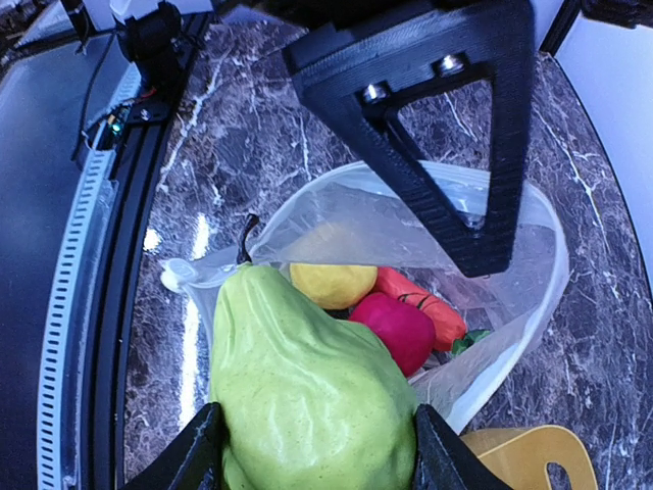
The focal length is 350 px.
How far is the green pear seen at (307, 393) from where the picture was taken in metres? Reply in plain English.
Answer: Along the camera's viewing axis, the green pear seen at (307, 393) is 0.081 metres out.
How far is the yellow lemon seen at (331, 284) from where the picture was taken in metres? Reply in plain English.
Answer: Along the camera's viewing axis, the yellow lemon seen at (331, 284) is 0.292 metres out.
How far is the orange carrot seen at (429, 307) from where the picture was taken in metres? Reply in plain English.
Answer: Along the camera's viewing axis, the orange carrot seen at (429, 307) is 0.299 metres out.
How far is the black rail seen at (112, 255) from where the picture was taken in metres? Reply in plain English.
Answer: Along the camera's viewing axis, the black rail seen at (112, 255) is 0.372 metres out.
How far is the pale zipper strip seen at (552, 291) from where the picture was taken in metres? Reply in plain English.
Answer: Along the camera's viewing axis, the pale zipper strip seen at (552, 291) is 0.087 metres out.
